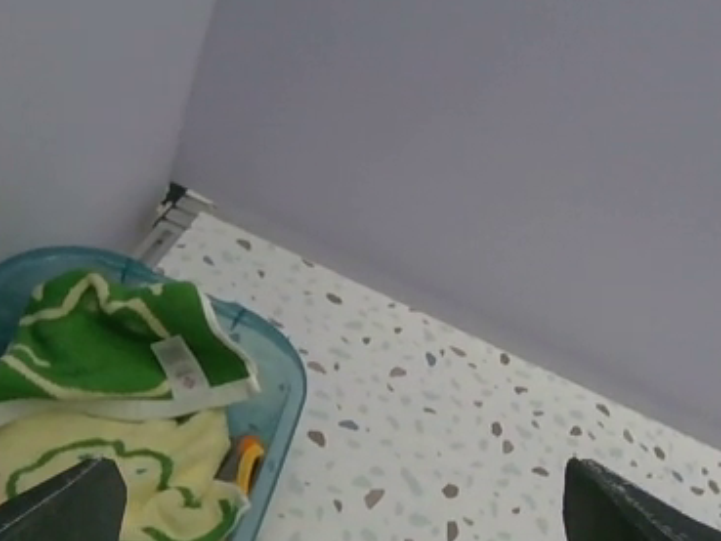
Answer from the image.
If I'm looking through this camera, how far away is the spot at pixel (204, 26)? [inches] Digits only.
31.1

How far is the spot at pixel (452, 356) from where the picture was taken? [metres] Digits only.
0.830

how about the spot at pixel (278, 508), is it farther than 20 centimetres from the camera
Yep.

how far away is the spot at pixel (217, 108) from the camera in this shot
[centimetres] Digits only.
84.5

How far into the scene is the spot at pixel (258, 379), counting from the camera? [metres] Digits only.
0.593

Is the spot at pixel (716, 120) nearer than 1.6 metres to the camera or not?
Yep.

